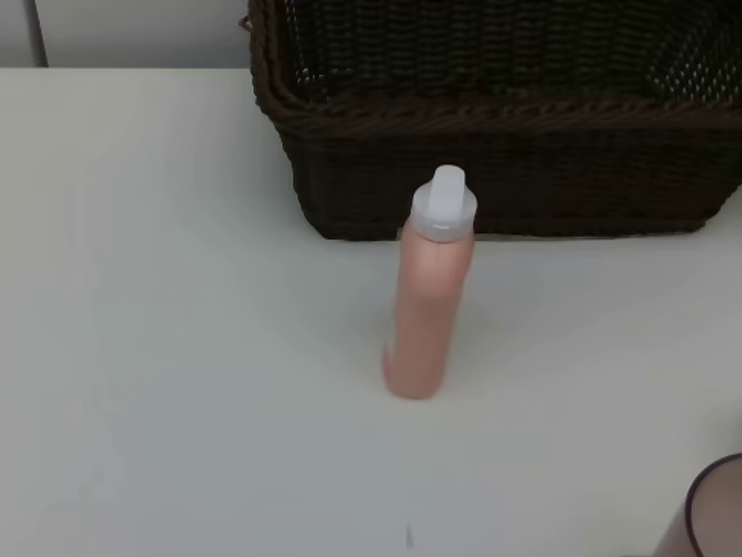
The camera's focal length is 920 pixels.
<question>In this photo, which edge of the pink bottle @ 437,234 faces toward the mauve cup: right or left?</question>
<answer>right</answer>
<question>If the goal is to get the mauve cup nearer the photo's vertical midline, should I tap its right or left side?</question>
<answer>right</answer>
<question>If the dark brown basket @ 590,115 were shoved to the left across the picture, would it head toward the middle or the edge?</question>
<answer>the middle</answer>
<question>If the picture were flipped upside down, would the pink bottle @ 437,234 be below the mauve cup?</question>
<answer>yes</answer>
